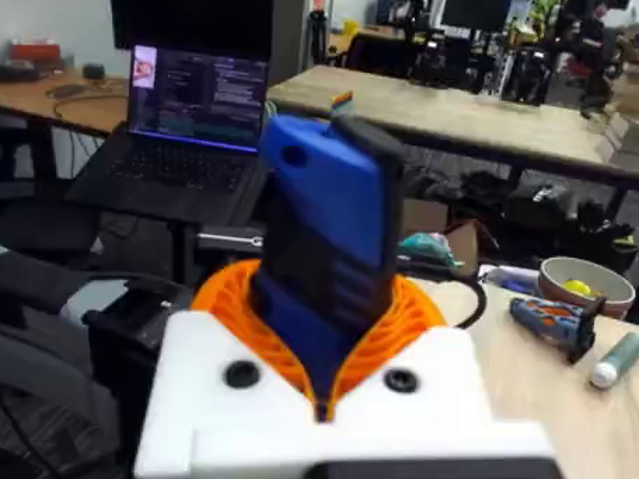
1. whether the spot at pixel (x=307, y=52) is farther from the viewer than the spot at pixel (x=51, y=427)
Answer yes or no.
yes
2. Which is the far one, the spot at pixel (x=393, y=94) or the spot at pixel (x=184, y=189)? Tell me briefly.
I'd go with the spot at pixel (x=393, y=94).
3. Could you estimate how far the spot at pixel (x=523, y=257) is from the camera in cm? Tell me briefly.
Depth: 233 centimeters.
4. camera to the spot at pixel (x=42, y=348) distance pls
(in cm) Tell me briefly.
40 centimeters, roughly.
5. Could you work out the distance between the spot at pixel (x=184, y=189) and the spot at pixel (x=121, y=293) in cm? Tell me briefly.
Close to 65 centimeters.
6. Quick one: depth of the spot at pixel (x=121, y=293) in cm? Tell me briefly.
The spot at pixel (x=121, y=293) sits about 39 centimeters away.
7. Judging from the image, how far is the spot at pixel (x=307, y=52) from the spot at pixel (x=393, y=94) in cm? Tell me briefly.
Best guess: 89 centimeters.
